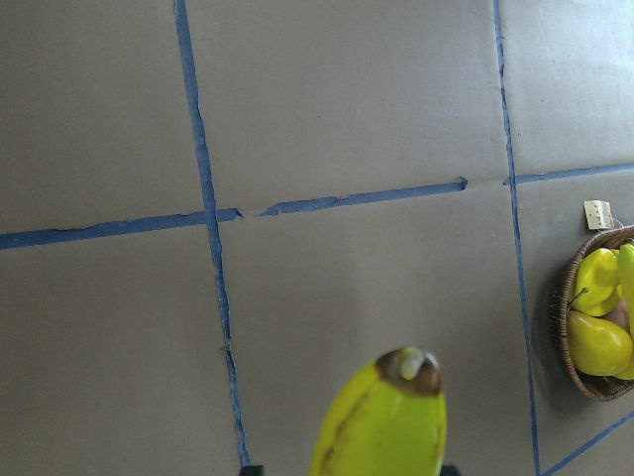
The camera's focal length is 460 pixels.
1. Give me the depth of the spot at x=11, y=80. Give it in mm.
About 305 mm.
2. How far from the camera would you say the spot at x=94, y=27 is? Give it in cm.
About 33.1 cm.
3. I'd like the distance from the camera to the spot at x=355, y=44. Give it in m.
About 0.453 m.
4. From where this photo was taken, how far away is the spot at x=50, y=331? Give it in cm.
About 31.6 cm.
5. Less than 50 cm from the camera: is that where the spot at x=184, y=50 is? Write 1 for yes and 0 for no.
1
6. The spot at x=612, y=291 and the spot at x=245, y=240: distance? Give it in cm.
About 47.3 cm.
